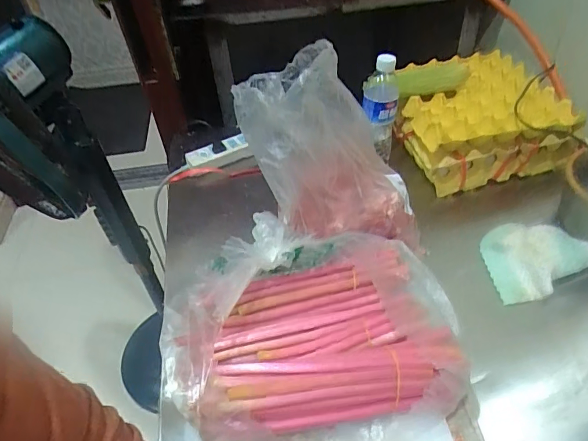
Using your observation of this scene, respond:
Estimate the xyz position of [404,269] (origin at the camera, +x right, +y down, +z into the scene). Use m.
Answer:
(0.156, 0.069, 0.609)

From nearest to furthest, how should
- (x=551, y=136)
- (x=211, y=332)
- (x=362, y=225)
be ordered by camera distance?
1. (x=211, y=332)
2. (x=362, y=225)
3. (x=551, y=136)

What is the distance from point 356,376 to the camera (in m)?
0.488

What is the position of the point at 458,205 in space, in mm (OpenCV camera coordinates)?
(317, -29, 837)

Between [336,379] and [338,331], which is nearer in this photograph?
[336,379]

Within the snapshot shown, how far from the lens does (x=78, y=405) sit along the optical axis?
28.2 centimetres

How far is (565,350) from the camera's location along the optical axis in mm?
602

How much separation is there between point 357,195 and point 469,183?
256 millimetres

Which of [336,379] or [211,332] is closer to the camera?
[336,379]

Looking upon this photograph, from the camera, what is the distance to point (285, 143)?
2.059ft

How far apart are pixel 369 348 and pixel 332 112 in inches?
12.76

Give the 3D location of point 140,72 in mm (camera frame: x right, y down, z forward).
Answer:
(-380, -364, 1104)

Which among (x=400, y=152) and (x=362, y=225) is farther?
(x=400, y=152)

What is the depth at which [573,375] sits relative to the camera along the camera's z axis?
56.6 centimetres

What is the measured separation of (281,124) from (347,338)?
30.9 centimetres

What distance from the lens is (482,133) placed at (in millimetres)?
746

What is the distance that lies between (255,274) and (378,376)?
20.4cm

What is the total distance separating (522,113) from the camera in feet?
2.623

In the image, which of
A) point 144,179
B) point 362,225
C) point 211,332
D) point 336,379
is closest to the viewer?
point 336,379

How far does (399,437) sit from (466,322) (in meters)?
0.311

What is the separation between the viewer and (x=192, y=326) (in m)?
0.577

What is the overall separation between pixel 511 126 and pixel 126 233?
3.108ft

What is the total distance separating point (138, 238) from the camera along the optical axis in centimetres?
120.8
